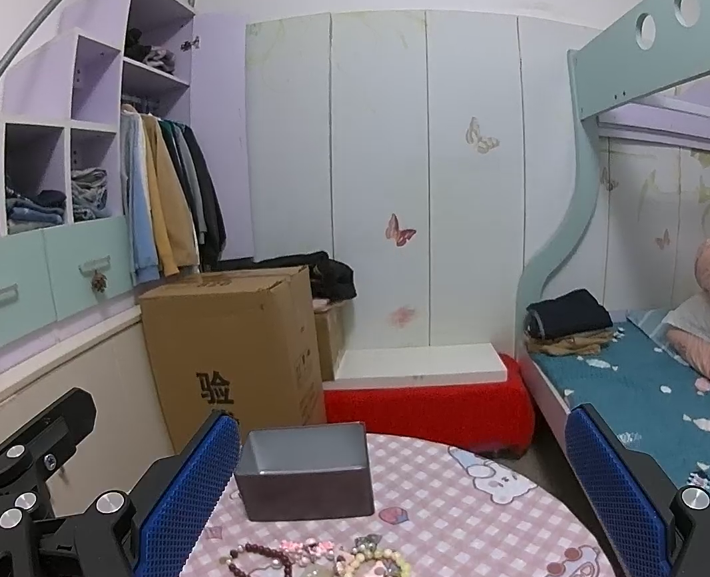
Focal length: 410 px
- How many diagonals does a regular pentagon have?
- A regular pentagon has five diagonals.
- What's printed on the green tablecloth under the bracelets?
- It's pink and white checked, with cartoon prints.
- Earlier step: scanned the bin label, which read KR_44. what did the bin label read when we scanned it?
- KR_44
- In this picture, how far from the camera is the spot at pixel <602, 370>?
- I'd estimate 4.1 ft.
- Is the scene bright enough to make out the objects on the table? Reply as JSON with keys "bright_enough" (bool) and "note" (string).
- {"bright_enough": true, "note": "even indoor light, tabletop objects are clearly visible"}
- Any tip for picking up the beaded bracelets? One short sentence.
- Pinch one bracelet gently by a few beads and lift slowly so it doesn't snag the others or snap its string.
